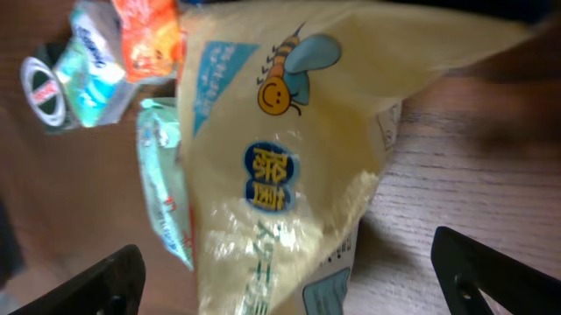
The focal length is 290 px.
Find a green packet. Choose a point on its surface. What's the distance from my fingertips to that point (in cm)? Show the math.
Where the fingertips would meet: at (277, 260), depth ≈ 9.5 cm
Green packet: at (159, 135), depth ≈ 14.9 cm
Ahead = object depth - fingertip depth = 14.9 - 9.5 = 5.4 cm
Right of the fingertips ≈ -6.2 cm
Down from the fingertips ≈ -4.6 cm
Total distance = sqrt(ahead^2 + right^2 + down^2) = sqrt(5.4^2 + (-6.2)^2 + (-4.6)^2) = 9.4 cm
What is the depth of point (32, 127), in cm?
32.1
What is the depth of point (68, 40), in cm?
23.4
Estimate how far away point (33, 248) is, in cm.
45.9
